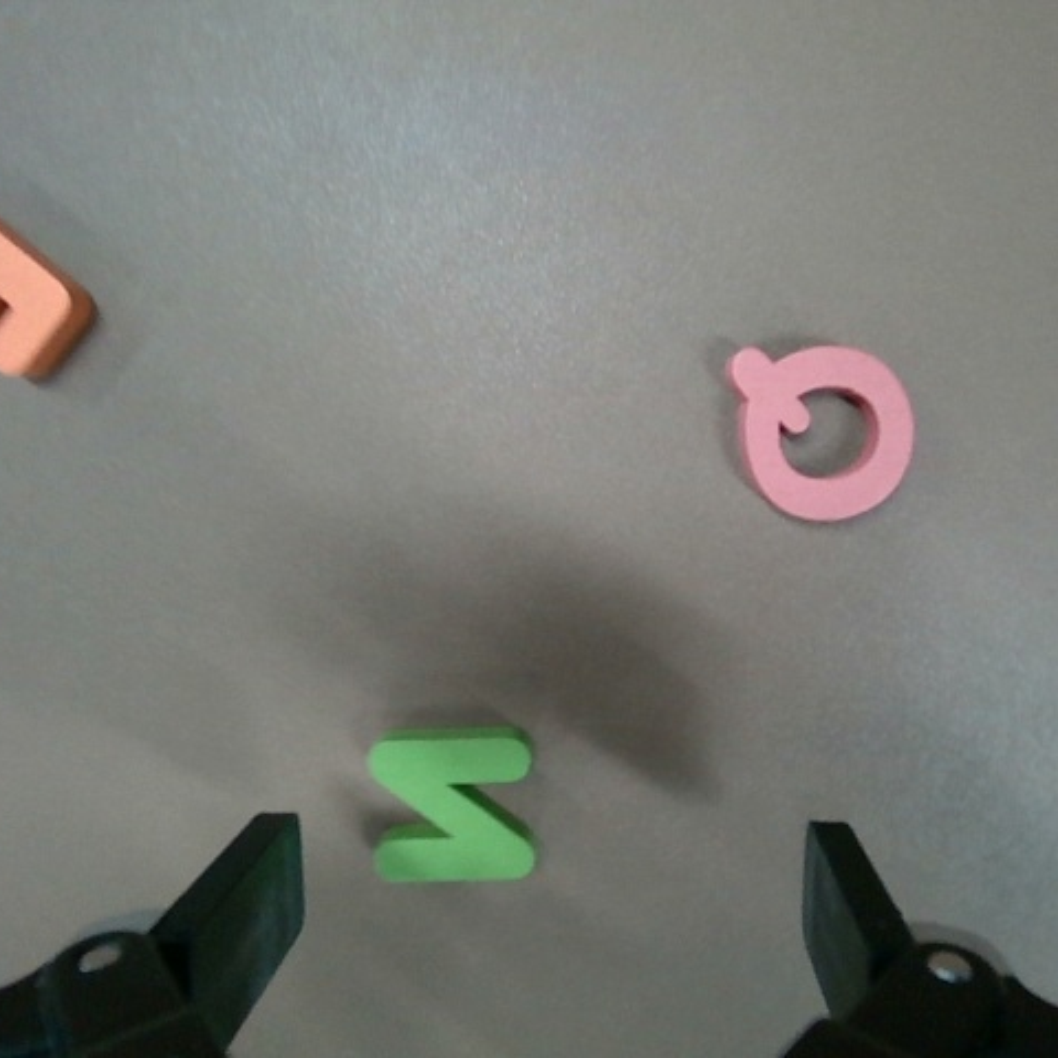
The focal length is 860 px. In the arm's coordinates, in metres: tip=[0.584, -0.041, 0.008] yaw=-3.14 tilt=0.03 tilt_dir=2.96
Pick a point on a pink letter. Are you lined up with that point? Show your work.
Pink letter: at (821, 430)
Spot straight below the gripper: (557, 830)
Offset right in the image: about 0.054 m
Offset up in the image: about 0.082 m
Image right, in the arm's axes = (cos(yaw), sin(yaw)) = (cos(-3.14), sin(-3.14)) = (-1.000, -0.002)
Image up, in the arm's axes = (-sin(yaw), cos(yaw)) = (0.002, -1.000)
Move = offset right * image right + offset up * image up = 0.054 * (-1.000, -0.002) + 0.082 * (0.002, -1.000) = (-0.054, -0.082) m
Goal = tip + move = (0.584, -0.041) + (-0.054, -0.082) = (0.530, -0.123) m
Distance to move = sqrt((-0.054)^2 + (-0.082)^2) = 0.098 m
Lined up (within 0.02 m)? 0.098 >= 0.02, so no
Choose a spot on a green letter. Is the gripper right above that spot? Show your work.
Green letter: at (455, 803)
Spot straight below the gripper: (557, 830)
Offset right in the image: about -0.020 m
Offset up in the image: about 0.009 m
Image right, in the arm's axes = (cos(yaw), sin(yaw)) = (cos(-3.14), sin(-3.14)) = (-1.000, -0.002)
Image up, in the arm's axes = (-sin(yaw), cos(yaw)) = (0.002, -1.000)
Move = offset right * image right + offset up * image up = -0.020 * (-1.000, -0.002) + 0.009 * (0.002, -1.000) = (0.020, -0.009) m
Goal = tip + move = (0.584, -0.041) + (0.020, -0.009) = (0.604, -0.050) m
Distance to move = sqrt(0.020^2 + (-0.009)^2) = 0.022 m
Lined up (within 0.02 m)? 0.022 >= 0.02, so no
